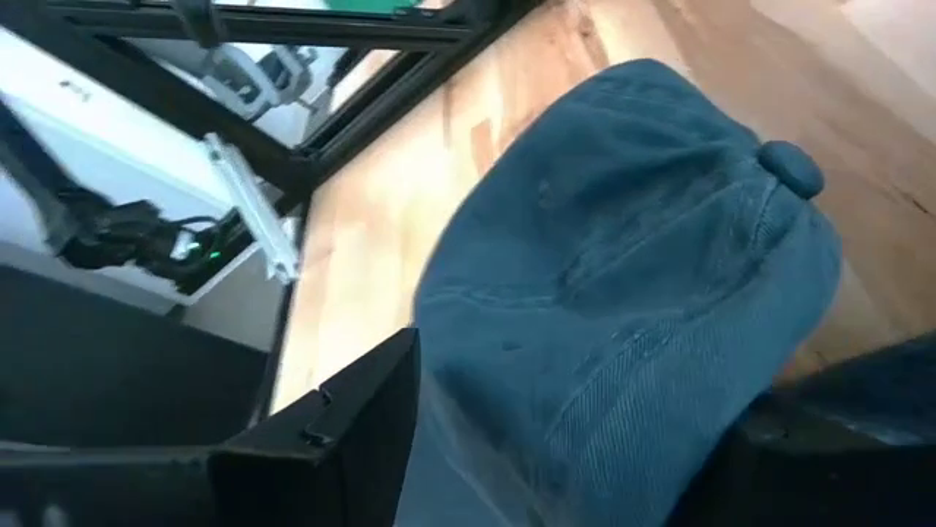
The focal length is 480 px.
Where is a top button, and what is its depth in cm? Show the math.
Pixel: (784, 160)
Edges: (765, 144), (821, 191)
Size in the image = √((821 − 765)² + (191 − 144)²) = 73 px
Real size ≈ 1.4 cm
Depth = focal length × real size / size in the image = 480 × 1.4 / 73 = 9.2 cm
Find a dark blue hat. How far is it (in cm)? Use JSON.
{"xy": [632, 277], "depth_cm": 10.6}
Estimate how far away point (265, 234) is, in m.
0.44
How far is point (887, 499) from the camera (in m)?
0.04
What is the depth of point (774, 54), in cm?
20.5
